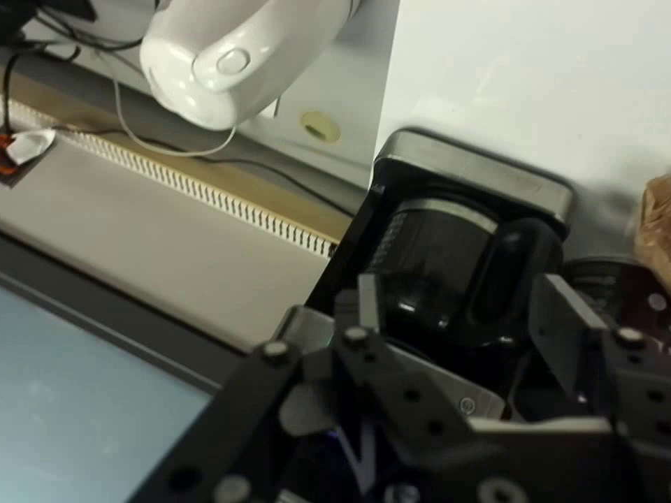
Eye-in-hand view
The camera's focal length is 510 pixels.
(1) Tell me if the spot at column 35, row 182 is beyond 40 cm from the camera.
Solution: yes
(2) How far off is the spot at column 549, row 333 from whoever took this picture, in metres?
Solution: about 0.150 m
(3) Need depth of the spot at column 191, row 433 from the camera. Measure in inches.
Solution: about 3.7 in
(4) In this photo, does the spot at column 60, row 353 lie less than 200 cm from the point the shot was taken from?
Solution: yes
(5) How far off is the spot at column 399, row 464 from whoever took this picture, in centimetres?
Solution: about 9.1 cm
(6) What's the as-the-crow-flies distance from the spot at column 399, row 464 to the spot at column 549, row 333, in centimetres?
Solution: about 7.9 cm
